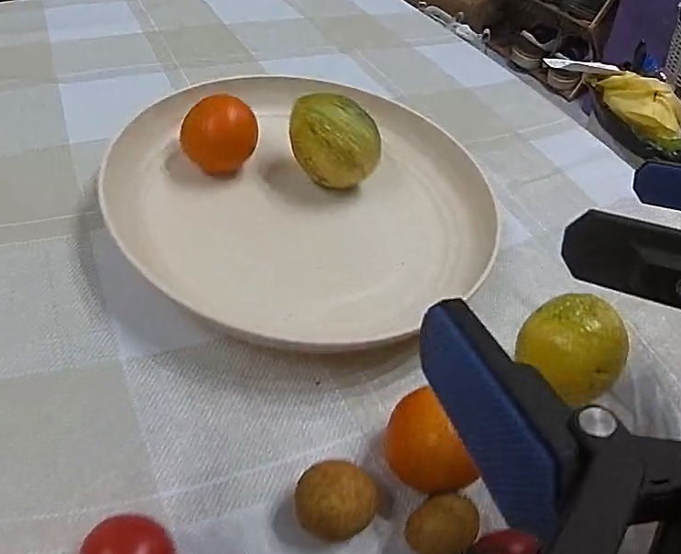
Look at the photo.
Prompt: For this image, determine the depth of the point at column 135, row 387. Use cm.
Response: 24

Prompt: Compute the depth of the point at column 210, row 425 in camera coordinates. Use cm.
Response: 24

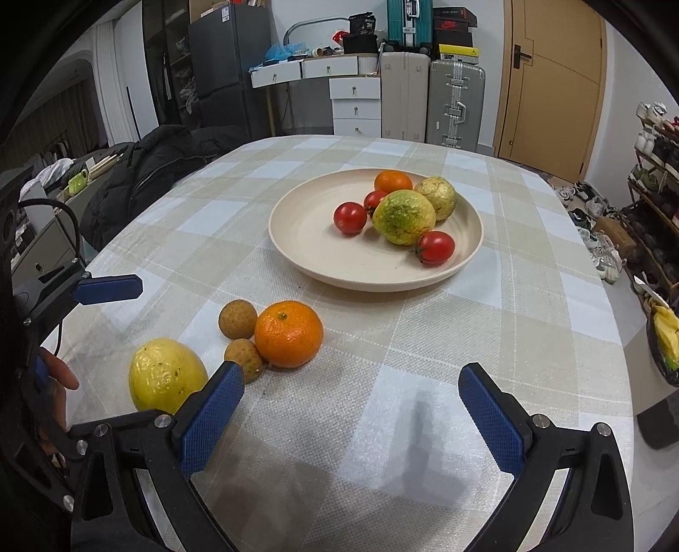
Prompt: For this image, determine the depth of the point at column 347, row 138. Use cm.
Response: 49

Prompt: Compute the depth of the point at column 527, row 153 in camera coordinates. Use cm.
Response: 217

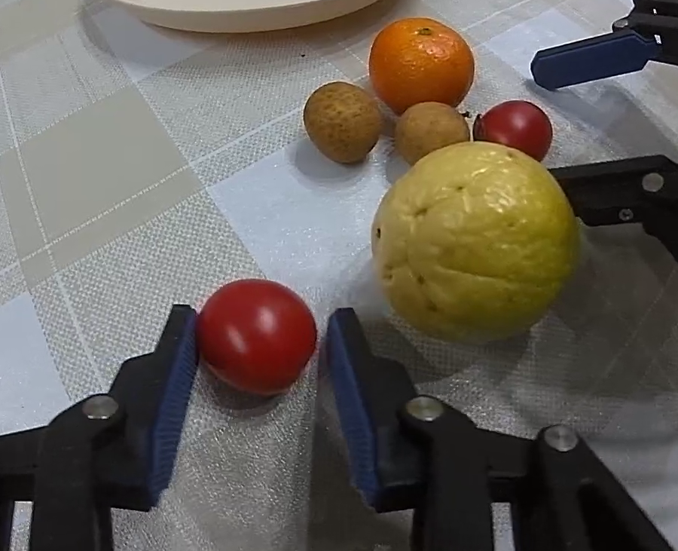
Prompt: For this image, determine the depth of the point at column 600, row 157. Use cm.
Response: 19

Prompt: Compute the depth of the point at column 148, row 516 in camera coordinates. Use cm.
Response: 12

